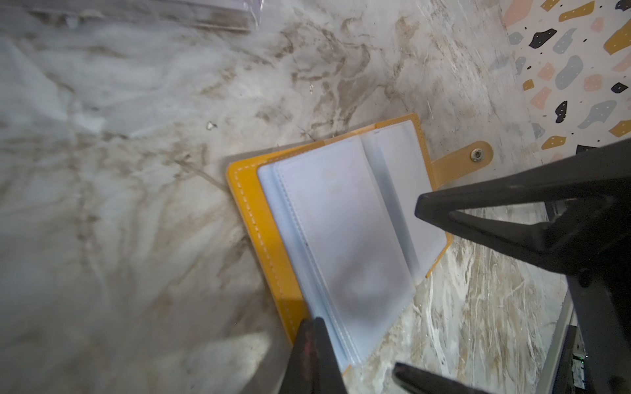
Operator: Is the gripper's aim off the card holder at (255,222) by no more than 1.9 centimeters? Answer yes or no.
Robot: no
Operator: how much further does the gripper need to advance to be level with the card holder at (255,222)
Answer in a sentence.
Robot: Along the tool axis, the card holder at (255,222) sits beyond the tool tip by 17 millimeters.
